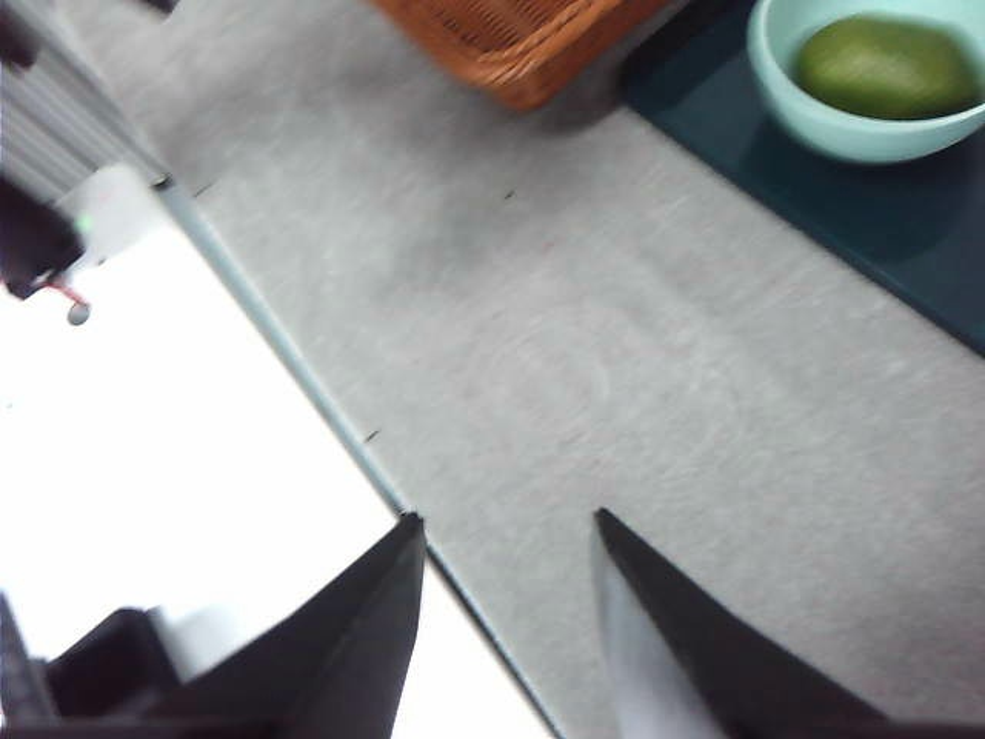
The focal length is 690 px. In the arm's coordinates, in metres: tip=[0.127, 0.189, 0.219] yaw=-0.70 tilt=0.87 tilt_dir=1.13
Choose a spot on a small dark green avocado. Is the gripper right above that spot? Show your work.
Small dark green avocado: pixel (885, 65)
Spot straight below the gripper: (635, 637)
Error right in the picture ≈ 0.133 m
Error up in the picture ≈ 0.228 m
Picture right, in the arm's axes = (cos(yaw), sin(yaw)) = (cos(-0.70), sin(-0.70)) = (0.765, -0.644)
Picture up, in the arm's axes = (-sin(yaw), cos(yaw)) = (0.644, 0.765)
Move = error right × picture right + error up × picture up = 0.133 × (0.765, -0.644) + 0.228 × (0.644, 0.765) = (0.249, 0.089) m
Goal = tip + move = (0.127, 0.189) + (0.249, 0.089) = (0.376, 0.278) m
Length of the move = √(0.249² + 0.089²) = 0.264 m
Lined up (within 0.02 m)? 0.264 ≥ 0.02, so no
